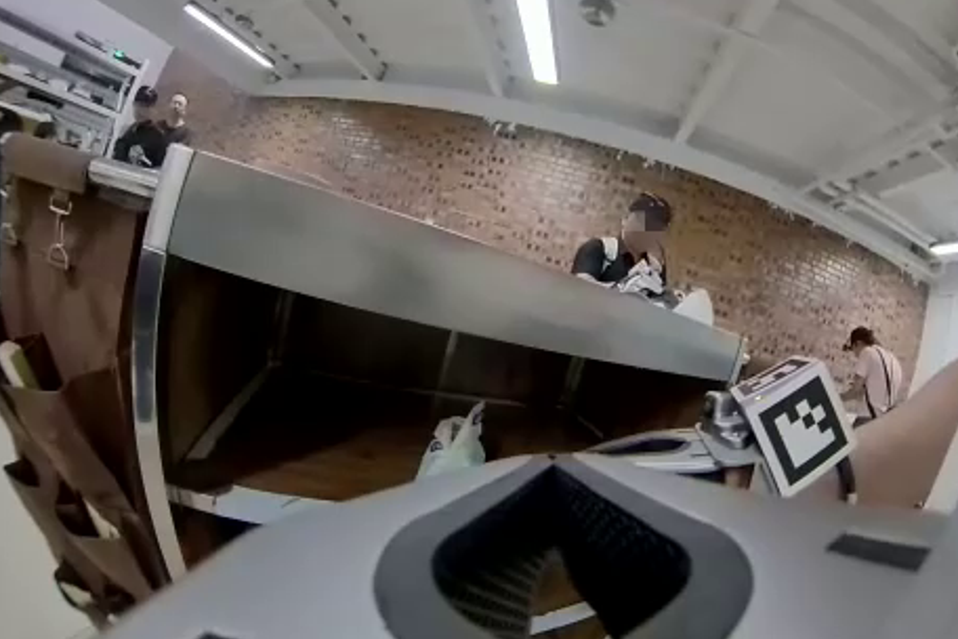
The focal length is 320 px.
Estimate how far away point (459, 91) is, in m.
2.546
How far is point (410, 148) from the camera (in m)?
2.599
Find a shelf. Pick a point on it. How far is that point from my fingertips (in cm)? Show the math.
Where the fingertips would meet: at (549, 449), depth ≈ 11.0 cm
Shelf: at (412, 282), depth ≈ 24.2 cm
Ahead = object depth - fingertip depth = 24.2 - 11.0 = 13.2 cm
Right of the fingertips ≈ -9.9 cm
Down from the fingertips ≈ -7.0 cm
Total distance = √(ahead² + right² + down²) = √(13.2² + (-9.9)² + (-7.0)²) = 17.9 cm
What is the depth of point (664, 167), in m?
2.474
